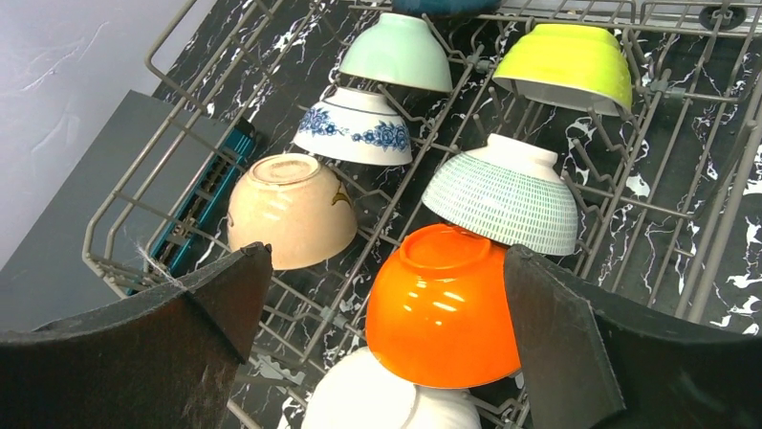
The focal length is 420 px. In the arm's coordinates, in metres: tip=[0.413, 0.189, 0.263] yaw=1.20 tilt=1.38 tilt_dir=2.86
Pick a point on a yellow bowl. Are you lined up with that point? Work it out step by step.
Yellow bowl: pixel (567, 72)
Spot straight below the gripper: (456, 307)
Error right in the picture: about 0.084 m
Error up in the picture: about 0.158 m
Picture right, in the arm's axes = (cos(yaw), sin(yaw)) = (cos(1.20), sin(1.20)) = (0.362, 0.932)
Picture up, in the arm's axes = (-sin(yaw), cos(yaw)) = (-0.932, 0.362)
Move = error right * picture right + error up * picture up = 0.084 * (0.362, 0.932) + 0.158 * (-0.932, 0.362) = (-0.117, 0.135) m
Target = tip + move = (0.413, 0.189) + (-0.117, 0.135) = (0.296, 0.324) m
Length of the move = sqrt((-0.117)^2 + 0.135^2) = 0.179 m
Lined up (within 0.02 m)? 0.179 >= 0.02, so no
